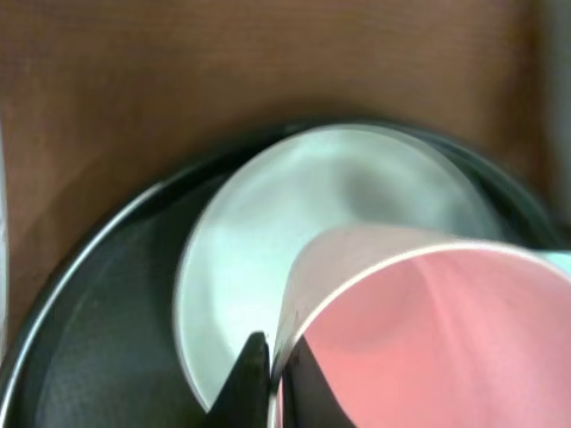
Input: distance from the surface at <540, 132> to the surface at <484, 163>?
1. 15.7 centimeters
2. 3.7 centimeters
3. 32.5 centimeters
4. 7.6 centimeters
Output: 4
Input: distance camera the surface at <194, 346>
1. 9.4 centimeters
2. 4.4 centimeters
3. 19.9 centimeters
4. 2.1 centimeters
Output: 3
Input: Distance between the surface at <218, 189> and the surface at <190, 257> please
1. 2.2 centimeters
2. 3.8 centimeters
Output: 2
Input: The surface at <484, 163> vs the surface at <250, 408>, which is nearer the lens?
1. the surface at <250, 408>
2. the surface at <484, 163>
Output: 1
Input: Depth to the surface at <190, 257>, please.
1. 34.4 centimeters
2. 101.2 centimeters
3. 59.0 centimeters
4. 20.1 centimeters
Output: 4
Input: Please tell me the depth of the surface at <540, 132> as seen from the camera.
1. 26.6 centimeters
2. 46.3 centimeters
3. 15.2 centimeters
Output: 1
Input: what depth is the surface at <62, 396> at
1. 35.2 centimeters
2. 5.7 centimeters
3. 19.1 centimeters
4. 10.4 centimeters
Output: 3
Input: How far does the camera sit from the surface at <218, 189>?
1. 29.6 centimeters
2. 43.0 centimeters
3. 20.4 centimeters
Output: 3
